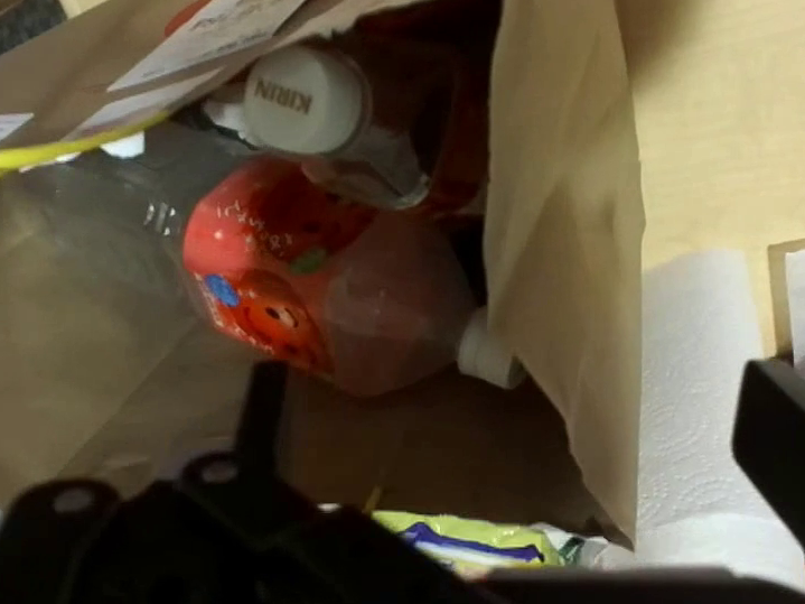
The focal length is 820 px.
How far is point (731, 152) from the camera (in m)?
0.58
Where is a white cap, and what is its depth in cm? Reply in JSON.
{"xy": [314, 121], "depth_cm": 26.9}
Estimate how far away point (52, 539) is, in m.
0.10
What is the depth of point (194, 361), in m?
0.50
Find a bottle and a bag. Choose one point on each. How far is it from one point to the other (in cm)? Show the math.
Bottle: pixel (329, 276), depth ≈ 31.4 cm
Bag: pixel (40, 384), depth ≈ 44.3 cm
Offset in the image plane ≈ 17.0 cm
Depth offset = 44.3 - 31.4 = 12.9 cm
Straight-line distance = √(offset in the image plane² + depth offset²) = √(17.0² + 12.9²) = 21.3 cm
